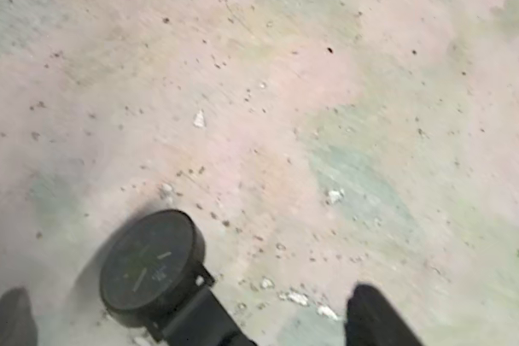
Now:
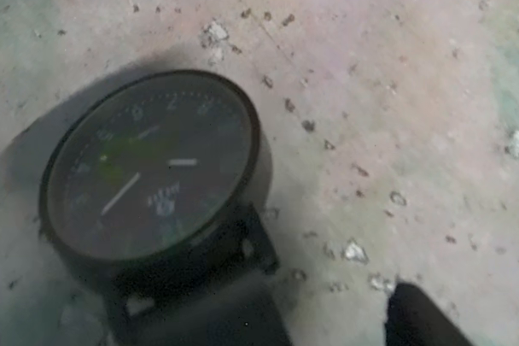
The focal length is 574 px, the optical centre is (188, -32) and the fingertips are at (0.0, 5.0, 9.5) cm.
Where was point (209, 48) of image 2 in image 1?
[165, 198]
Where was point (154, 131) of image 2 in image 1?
[147, 247]
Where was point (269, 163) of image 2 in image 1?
[204, 242]
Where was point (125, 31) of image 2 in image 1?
[119, 203]
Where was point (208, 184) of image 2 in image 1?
[177, 259]
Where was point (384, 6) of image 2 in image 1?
[247, 147]
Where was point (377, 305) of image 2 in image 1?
[288, 309]
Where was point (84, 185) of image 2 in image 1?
[120, 284]
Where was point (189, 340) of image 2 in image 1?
[184, 325]
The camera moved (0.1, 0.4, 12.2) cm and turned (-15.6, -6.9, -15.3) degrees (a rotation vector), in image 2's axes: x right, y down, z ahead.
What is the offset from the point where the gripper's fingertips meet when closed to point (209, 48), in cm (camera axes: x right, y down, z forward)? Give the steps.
Same point in image 1: (165, 198)
Lens distortion: small, but non-square pixels can throw off triangulation
Depth ≈ 12.2 cm
Right of the camera = (x - centre x) * depth / focal length = (209 - 188) * 12.2 / 574 = 0.4 cm
Down from the camera = (y - centre y) * depth / focal length = (48 - (-32)) * 12.2 / 574 = 1.7 cm
Offset = (right, down, depth) - fingertips = (0.4, 1.7, 12.2) - (0.0, 5.0, 9.5) = (0.4, -3.3, 2.7) cm
If I closed now, would that point be between the fingertips? no
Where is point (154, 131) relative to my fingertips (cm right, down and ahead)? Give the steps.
Same point in image 1: (147, 247)
Lens distortion: small, but non-square pixels can throw off triangulation
Depth ≈ 9.8 cm
Right of the camera ≈ -0.6 cm
Down from the camera ≈ 2.6 cm
Offset = (right, down, depth) - fingertips = (-0.6, 2.6, 9.8) - (0.0, 5.0, 9.5) = (-0.6, -2.4, 0.3) cm
If I closed now, would that point be between the fingertips? no
